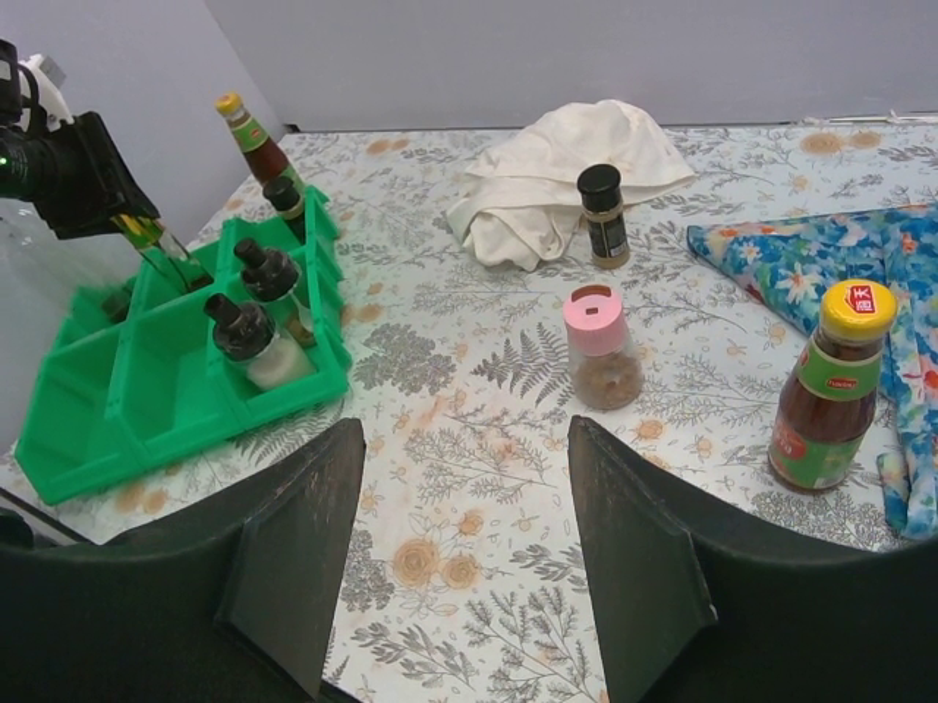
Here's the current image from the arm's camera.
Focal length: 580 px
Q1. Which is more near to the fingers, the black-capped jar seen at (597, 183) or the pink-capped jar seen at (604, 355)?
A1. the pink-capped jar

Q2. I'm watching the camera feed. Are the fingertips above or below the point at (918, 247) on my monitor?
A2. below

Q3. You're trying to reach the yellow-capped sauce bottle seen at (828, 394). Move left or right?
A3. right

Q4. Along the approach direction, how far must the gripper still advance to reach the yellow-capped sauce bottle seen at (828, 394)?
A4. 11.4 cm

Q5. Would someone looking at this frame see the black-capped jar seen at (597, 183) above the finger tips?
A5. yes

